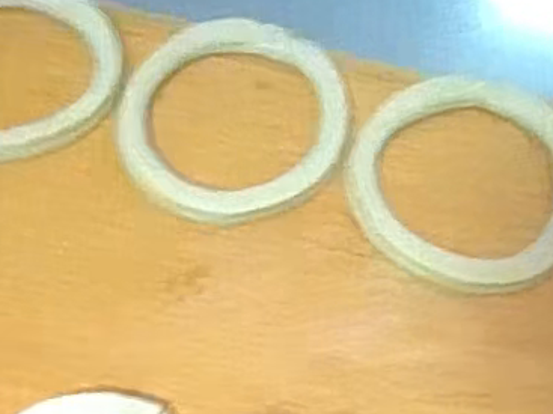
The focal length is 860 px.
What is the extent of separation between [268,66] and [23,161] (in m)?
0.17

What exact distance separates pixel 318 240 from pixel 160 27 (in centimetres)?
19.5

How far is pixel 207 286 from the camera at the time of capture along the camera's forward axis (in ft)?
1.64

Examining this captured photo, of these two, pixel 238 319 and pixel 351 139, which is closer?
pixel 238 319

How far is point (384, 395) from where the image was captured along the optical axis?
0.47m

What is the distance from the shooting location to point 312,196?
0.53m

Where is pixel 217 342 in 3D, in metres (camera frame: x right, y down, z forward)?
(-0.033, 0.077, 0.484)

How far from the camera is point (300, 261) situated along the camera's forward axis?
0.51 m

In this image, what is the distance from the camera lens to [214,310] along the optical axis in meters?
0.49

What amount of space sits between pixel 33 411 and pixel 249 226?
0.16 meters

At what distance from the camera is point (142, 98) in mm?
562

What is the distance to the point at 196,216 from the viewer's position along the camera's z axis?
1.714 feet

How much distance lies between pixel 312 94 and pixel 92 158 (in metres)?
0.15

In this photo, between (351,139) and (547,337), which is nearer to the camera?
(547,337)

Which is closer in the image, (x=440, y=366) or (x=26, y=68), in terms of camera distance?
(x=440, y=366)

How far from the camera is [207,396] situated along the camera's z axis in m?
0.47

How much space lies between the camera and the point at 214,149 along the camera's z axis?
0.55 meters

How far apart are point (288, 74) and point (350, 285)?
0.15 metres

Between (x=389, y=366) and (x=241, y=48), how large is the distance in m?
0.24

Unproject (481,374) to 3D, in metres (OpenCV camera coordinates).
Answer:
(0.115, 0.094, 0.485)

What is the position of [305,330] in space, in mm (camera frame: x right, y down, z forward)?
(16, 70, 489)
